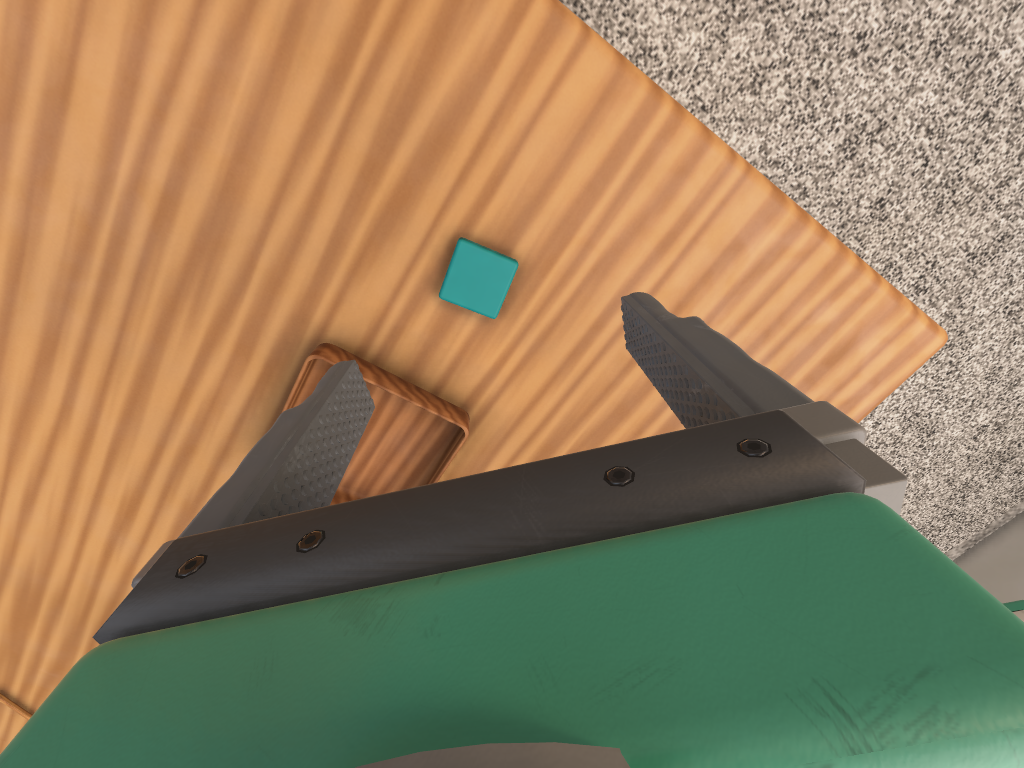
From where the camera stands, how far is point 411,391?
14.30 inches

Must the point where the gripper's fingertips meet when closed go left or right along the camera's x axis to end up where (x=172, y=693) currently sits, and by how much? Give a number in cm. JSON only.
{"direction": "left", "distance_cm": 3.2}

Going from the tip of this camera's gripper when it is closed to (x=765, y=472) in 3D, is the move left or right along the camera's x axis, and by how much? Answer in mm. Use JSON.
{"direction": "right", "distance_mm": 44}

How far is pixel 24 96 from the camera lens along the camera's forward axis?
0.904ft

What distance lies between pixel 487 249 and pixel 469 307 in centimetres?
4.5

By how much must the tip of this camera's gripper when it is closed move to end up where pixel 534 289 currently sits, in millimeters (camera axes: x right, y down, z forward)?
(26, -62, 162)

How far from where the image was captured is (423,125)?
29.3 centimetres

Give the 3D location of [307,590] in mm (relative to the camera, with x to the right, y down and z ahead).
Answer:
(-29, 29, 62)

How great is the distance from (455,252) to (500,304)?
0.05m

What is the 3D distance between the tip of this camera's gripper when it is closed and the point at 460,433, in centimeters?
21.4

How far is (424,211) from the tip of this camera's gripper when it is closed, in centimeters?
18.2

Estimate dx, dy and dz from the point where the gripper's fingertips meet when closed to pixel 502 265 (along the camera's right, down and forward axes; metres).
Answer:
(0.001, -0.075, 0.141)

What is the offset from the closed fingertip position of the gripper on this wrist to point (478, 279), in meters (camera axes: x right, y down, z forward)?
(-0.017, -0.066, 0.144)

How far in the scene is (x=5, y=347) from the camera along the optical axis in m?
0.35

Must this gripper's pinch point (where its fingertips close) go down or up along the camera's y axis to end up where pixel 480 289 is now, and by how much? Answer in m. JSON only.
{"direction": "up", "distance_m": 0.059}

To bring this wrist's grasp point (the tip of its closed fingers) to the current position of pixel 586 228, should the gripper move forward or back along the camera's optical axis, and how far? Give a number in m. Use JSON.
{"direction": "forward", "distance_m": 0.143}

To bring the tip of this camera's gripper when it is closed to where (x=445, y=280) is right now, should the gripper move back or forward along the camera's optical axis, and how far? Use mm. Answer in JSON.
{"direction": "forward", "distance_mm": 144}

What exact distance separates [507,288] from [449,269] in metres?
0.04

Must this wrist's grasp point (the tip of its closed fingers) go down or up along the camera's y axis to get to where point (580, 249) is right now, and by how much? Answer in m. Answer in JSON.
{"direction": "up", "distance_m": 0.090}

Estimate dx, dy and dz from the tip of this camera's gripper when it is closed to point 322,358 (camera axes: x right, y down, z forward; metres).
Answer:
(-0.134, -0.007, 0.147)
